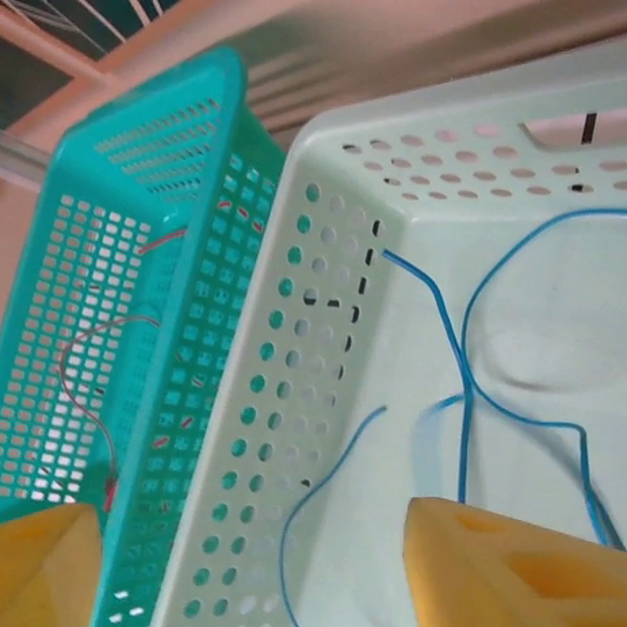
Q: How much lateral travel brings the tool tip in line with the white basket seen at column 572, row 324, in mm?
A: 126 mm to the right
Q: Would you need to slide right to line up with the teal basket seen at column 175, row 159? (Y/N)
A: N
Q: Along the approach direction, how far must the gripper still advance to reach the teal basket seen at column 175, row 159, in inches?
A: 12.6 in
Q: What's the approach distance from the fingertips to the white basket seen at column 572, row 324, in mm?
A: 117 mm
